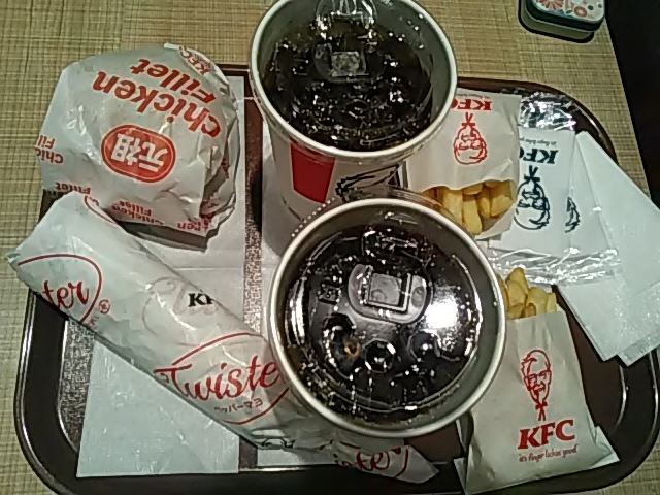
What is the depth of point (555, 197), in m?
0.363
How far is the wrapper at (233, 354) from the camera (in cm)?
28.1
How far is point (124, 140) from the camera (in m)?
0.282
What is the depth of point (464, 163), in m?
0.341
